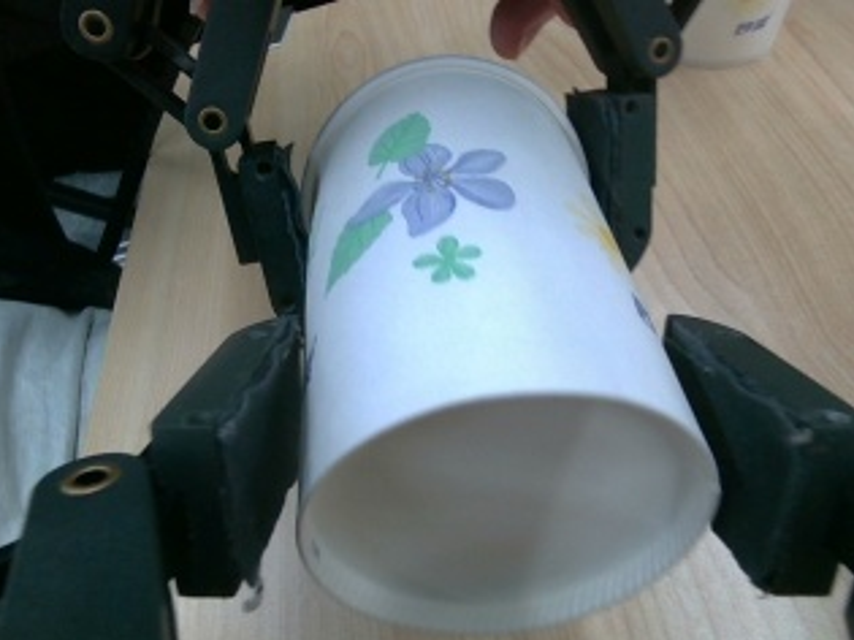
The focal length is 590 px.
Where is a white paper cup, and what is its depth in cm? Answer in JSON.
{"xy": [508, 492], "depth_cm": 7.0}
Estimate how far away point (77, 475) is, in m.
0.065
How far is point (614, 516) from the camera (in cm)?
7.2
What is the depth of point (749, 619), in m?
0.154
